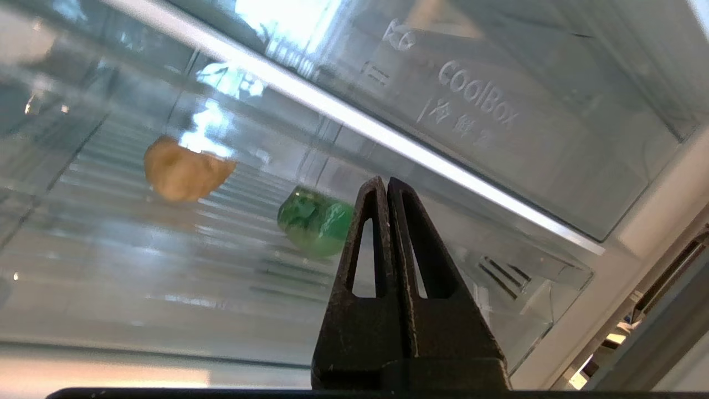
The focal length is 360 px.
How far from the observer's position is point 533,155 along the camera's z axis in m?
0.234

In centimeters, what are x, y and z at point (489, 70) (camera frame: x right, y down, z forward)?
(7.4, -7.2, 19.4)

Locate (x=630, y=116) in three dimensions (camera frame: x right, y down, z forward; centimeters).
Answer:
(19.4, -6.0, 24.5)

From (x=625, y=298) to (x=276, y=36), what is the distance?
13.91 inches

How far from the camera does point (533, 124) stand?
222 mm

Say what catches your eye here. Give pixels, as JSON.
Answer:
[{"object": "potato", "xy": [185, 174]}, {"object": "clear fridge drawer", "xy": [167, 310]}]

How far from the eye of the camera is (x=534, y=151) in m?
0.232

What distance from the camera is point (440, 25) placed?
0.569 feet

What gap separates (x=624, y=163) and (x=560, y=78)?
110 millimetres

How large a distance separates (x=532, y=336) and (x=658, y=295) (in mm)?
108

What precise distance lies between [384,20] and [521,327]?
11.89 inches

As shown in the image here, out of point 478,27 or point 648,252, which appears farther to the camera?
point 648,252

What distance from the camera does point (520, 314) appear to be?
0.329 m

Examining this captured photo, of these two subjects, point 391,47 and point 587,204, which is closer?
point 391,47

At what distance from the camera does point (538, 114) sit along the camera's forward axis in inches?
8.64

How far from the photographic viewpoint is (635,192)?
0.953 feet

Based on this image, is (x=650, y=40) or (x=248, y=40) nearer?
(x=248, y=40)

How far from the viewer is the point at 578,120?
0.233 m
